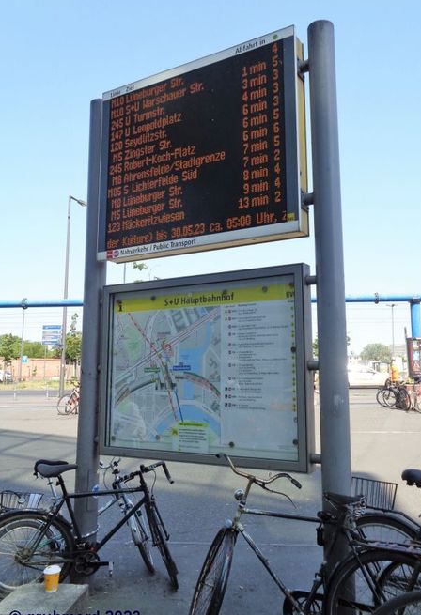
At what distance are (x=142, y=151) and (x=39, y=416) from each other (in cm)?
1546

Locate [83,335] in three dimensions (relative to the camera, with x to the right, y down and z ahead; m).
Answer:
(-1.05, 0.23, 4.29)

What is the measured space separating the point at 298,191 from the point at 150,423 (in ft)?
6.62

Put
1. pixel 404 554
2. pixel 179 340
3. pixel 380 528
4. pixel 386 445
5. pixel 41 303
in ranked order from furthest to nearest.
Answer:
pixel 41 303, pixel 386 445, pixel 179 340, pixel 380 528, pixel 404 554

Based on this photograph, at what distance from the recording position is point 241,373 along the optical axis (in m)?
3.56

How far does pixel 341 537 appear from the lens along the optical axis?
2.95 metres

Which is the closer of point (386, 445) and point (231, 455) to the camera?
point (231, 455)

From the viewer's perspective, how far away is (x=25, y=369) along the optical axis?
68823mm

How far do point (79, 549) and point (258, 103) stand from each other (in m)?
3.50

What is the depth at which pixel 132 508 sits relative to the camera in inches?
161

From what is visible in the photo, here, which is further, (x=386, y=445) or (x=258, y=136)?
(x=386, y=445)

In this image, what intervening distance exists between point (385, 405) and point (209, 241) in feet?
54.8

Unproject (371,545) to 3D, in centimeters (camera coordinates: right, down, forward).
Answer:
(84, 123, 271)

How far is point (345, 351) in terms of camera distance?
10.5 feet

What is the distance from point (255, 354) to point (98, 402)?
1.46 m

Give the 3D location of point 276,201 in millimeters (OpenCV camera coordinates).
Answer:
(446, -715, 3498)

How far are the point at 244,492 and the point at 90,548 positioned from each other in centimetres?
146

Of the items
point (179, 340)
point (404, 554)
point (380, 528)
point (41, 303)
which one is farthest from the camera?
point (41, 303)

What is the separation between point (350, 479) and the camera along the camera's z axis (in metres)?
3.12

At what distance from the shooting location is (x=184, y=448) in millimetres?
3756

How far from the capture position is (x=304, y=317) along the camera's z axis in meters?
3.36

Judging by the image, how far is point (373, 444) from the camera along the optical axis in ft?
35.8

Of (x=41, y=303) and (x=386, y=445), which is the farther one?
(x=41, y=303)
